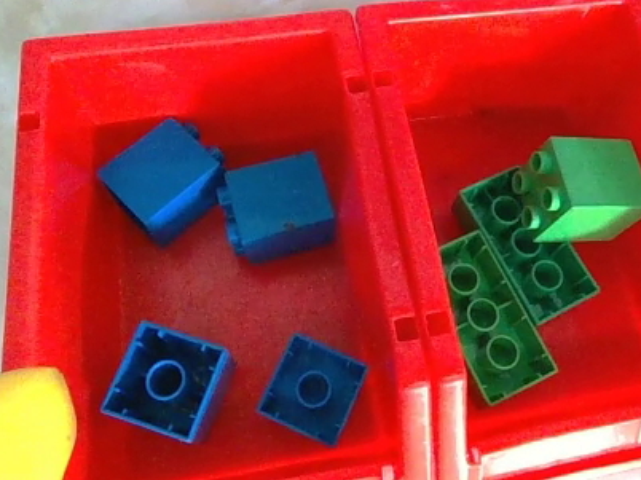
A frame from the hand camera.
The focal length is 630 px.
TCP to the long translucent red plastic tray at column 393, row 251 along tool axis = 4in
